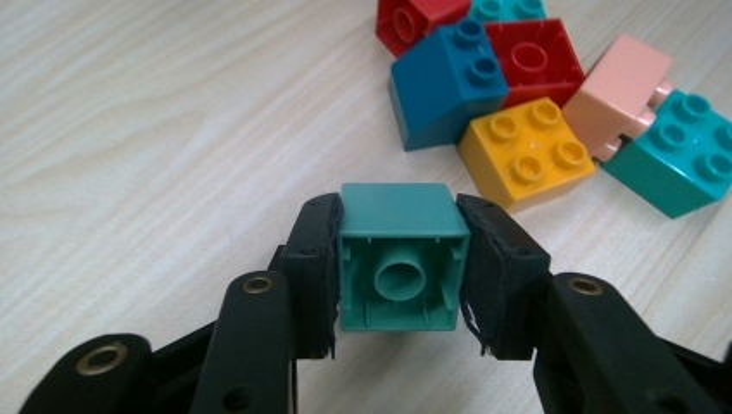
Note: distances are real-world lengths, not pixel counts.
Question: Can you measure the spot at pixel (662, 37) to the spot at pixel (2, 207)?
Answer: approximately 28.0 centimeters

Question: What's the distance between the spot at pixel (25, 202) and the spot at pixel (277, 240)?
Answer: approximately 9.4 centimeters

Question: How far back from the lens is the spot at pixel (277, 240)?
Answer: approximately 13.2 centimeters

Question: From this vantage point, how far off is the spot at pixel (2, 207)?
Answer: approximately 13.4 centimeters

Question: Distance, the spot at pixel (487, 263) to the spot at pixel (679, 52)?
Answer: approximately 16.4 centimeters

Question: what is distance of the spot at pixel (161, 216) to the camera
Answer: approximately 13.4 centimeters

